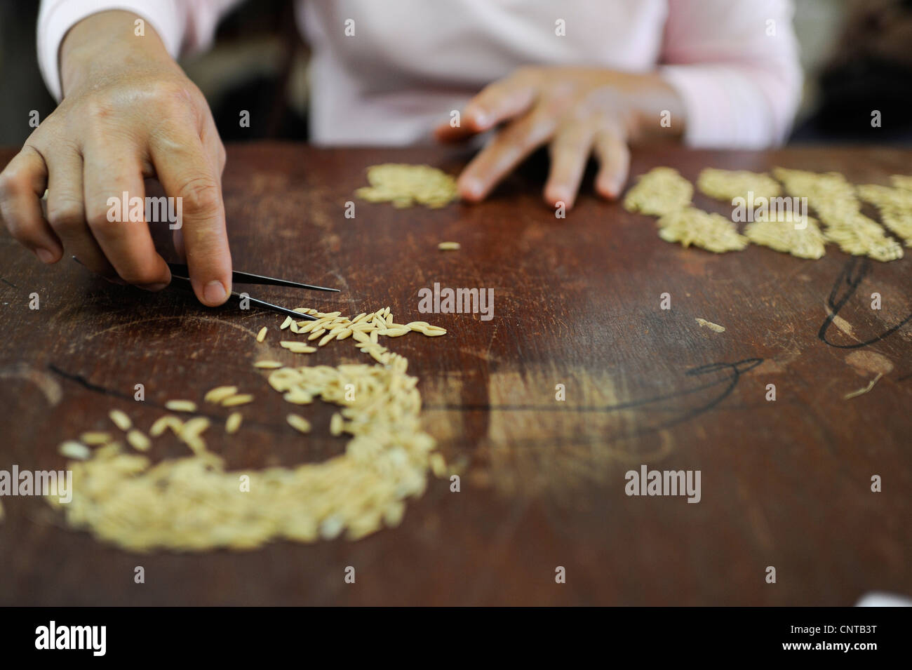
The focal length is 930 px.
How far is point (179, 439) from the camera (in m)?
0.290
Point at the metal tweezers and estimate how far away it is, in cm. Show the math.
Position in the image: (246, 278)
Edges: (73, 256), (337, 291)
Span in pixels = √((337 - 73)² + (291 - 256)²) = 266 px
Physical span ≈ 10.5 cm
Distance = focal length · physical span / span in pixels = 930 · 10.5 / 266 = 36.7 cm
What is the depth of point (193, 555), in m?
0.260
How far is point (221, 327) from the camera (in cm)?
34.0
